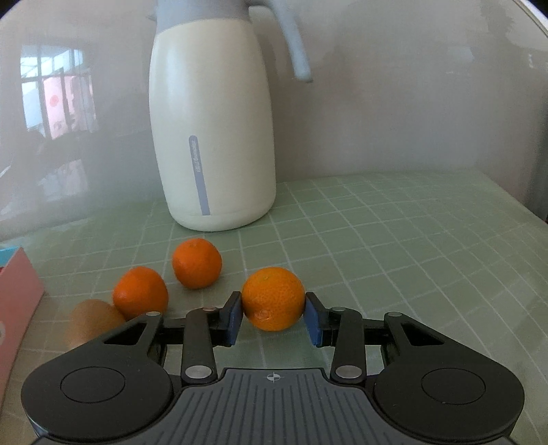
Find the distance between the mandarin located at (273, 299) and the camera. A rough figure will do. Spell it out.
Thirteen centimetres.
Guess how far the others located at (197, 262) is from the lens. A rough figure will do. Spell it out.
Eighteen centimetres.
Test: the mandarin located at (273, 299) width greater than 2 centimetres? True or false?
True.
